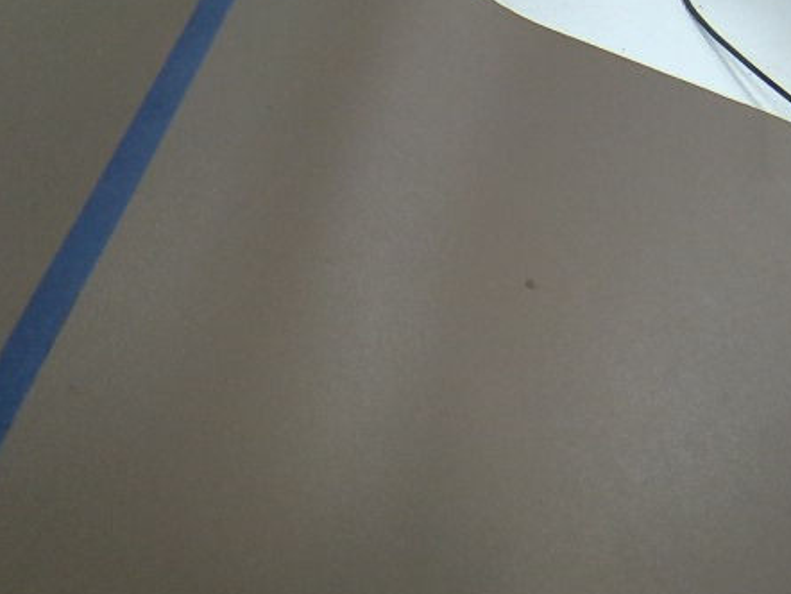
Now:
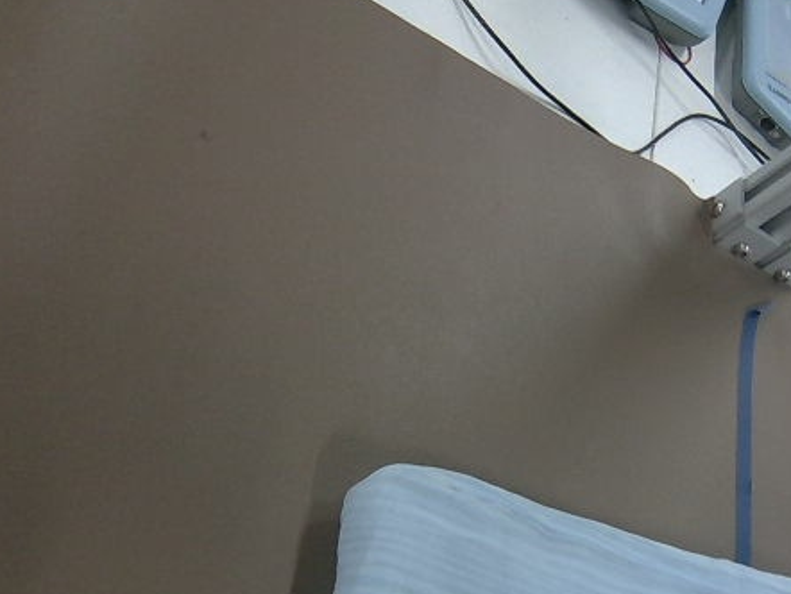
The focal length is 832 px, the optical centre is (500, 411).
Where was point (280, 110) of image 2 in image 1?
[603, 230]
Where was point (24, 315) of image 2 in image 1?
[369, 546]
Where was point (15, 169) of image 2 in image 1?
[337, 361]
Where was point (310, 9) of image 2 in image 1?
[614, 102]
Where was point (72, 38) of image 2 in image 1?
[375, 192]
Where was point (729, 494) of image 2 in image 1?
out of view
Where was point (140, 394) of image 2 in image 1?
out of view
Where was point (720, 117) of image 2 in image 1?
out of view
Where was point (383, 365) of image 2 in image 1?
[778, 539]
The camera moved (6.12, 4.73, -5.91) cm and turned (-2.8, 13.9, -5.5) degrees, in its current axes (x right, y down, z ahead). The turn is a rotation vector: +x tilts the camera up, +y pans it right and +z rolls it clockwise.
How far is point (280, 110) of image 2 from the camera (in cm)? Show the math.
Match in image 1: (603, 230)
Lens distortion: small
Without the rotation = (603, 230) rotated by (2.8, -13.9, 5.5) degrees = (420, 189)
Shift in x = 420 - 280 = 140 px
Pixels from centre = 420 - 500 = -80 px
Depth = (focal length · move right - pixels from centre · move ahead) / shift = (832 · 6.12 - (-80) · (-5.91)) / 140 = (5091.84 - 472.8) / 140 = 4619.04 / 140 = 33.0 cm
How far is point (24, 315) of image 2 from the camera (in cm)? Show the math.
Match in image 1: (369, 546)
Lens distortion: small
Without the rotation = (369, 546) rotated by (2.8, -13.9, 5.5) degrees = (140, 489)
Shift in y = 489 - 315 = 174 px
Pixels from centre = 489 - 411 = 78 px
Depth = (focal length · move down - pixels from centre · move ahead) / shift = (832 · 4.73 - 78 · (-5.91)) / 174 = (3935.36 - (-460.98)) / 174 = 4396.34 / 174 = 25.3 cm
